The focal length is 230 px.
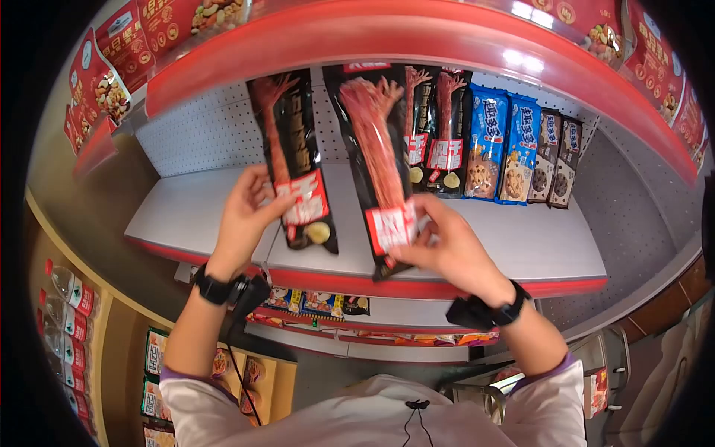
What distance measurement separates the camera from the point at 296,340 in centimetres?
125.7

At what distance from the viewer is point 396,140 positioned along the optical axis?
0.187m

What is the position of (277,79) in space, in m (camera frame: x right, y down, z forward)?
(-0.096, -0.150, 0.178)

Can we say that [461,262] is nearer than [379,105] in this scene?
No

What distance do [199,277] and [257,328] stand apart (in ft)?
4.543

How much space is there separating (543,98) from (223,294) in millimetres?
638

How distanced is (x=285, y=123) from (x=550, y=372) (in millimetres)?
443

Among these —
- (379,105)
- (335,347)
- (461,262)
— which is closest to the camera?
(379,105)

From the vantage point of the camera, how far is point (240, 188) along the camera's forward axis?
22.2 centimetres

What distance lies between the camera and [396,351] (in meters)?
1.262

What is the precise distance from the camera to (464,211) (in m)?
0.426

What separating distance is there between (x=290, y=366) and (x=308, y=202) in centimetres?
150.2

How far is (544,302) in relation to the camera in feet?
2.163

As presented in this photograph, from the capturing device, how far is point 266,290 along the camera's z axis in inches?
10.23

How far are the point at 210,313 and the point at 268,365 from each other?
1.091 m

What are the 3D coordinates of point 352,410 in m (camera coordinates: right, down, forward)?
(-0.036, 0.316, 0.307)

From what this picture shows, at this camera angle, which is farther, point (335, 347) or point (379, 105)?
point (335, 347)

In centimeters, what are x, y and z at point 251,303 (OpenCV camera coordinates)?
(-14.9, 9.1, 24.3)

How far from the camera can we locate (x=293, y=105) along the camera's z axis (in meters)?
0.194

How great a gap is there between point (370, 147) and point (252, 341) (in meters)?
1.727

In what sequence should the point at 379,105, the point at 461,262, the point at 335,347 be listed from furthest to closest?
the point at 335,347 → the point at 461,262 → the point at 379,105

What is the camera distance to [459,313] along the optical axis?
0.252 meters
